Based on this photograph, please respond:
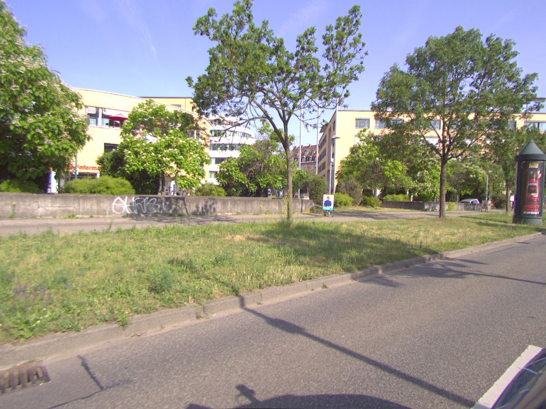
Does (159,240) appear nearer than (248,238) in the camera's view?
Yes

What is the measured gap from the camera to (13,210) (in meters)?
11.6

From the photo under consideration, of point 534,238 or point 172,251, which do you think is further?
point 534,238

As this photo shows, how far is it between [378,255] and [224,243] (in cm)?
380

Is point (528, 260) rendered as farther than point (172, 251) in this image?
Yes

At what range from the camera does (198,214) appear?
16476 millimetres

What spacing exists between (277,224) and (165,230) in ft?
12.7

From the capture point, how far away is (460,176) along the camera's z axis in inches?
2012

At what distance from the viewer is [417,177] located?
135 feet

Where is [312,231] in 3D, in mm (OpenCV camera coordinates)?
(1279, 849, 11192)

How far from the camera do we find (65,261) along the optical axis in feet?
19.4

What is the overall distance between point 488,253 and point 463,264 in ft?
8.77

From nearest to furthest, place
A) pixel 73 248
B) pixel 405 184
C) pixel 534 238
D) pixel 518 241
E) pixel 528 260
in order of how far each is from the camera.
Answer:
pixel 73 248 → pixel 528 260 → pixel 518 241 → pixel 534 238 → pixel 405 184

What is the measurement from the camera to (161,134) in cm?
2062

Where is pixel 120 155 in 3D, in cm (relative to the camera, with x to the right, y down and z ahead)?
(-905, -279, 1976)

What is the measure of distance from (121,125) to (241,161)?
8622 mm

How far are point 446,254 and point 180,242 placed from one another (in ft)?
23.6

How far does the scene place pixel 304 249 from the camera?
26.6 ft

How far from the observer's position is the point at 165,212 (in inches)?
606

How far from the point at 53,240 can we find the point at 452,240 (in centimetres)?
1149

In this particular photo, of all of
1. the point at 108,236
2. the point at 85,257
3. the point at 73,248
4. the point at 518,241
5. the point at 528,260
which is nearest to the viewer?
the point at 85,257

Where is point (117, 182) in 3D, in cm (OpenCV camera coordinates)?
(-853, -114, 1822)

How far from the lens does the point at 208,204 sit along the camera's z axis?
16.9m
